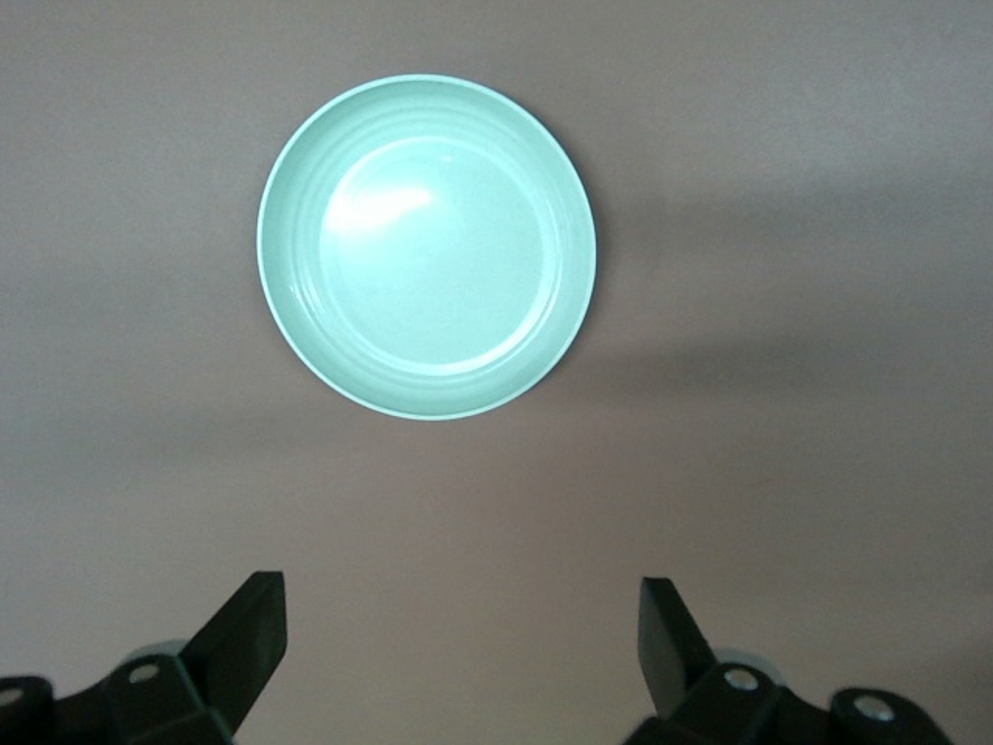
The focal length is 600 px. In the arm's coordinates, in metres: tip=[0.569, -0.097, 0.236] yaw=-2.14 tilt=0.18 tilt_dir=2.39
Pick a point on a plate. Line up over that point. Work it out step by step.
Plate: pixel (429, 239)
Where the gripper would land: (495, 386)
Gap right in the picture ≈ -0.039 m
Gap up in the picture ≈ 0.090 m
Picture right, in the arm's axes = (cos(yaw), sin(yaw)) = (cos(-2.14), sin(-2.14)) = (-0.539, -0.842)
Picture up, in the arm's axes = (-sin(yaw), cos(yaw)) = (0.842, -0.539)
Move = gap right * picture right + gap up * picture up = -0.039 * (-0.539, -0.842) + 0.090 * (0.842, -0.539) = (0.097, -0.016) m
Target = tip + move = (0.569, -0.097) + (0.097, -0.016) = (0.666, -0.113) m
Distance to move = sqrt(0.097^2 + (-0.016)^2) = 0.098 m
Lined up before the move (within 0.02 m)? 0.098 >= 0.02, so no
